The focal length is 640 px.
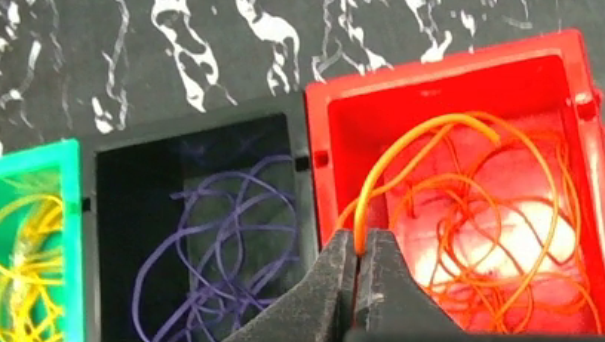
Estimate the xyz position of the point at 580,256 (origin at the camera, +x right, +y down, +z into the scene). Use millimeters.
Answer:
(133, 41, 293)

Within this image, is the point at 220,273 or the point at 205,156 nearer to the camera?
the point at 205,156

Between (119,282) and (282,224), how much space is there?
90 mm

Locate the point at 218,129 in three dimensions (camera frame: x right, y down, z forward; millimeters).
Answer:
(-38, -19, 309)

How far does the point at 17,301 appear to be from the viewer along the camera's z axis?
1.350ft

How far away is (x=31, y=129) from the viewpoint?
454mm

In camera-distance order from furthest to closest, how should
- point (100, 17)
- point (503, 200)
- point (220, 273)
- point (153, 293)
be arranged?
point (100, 17), point (220, 273), point (153, 293), point (503, 200)

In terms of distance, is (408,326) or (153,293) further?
(153,293)

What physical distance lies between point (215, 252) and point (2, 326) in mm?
136

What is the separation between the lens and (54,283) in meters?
0.393

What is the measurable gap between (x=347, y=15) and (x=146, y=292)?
18.9 centimetres

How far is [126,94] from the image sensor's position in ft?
1.407

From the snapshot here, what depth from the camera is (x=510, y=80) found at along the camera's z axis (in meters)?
0.272

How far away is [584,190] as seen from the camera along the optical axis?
247 mm

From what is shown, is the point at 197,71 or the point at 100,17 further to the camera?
the point at 100,17

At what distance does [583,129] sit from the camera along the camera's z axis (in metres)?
0.240

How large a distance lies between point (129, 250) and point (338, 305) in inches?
10.13

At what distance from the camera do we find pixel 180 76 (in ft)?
1.364

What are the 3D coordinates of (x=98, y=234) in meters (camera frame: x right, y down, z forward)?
(-0.094, 0.030, 0.319)

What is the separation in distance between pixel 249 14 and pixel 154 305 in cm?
18.2

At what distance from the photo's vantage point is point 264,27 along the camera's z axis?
1.306 ft

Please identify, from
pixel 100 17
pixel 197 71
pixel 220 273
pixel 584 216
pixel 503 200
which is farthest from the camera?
pixel 100 17

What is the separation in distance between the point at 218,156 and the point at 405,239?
0.109 metres
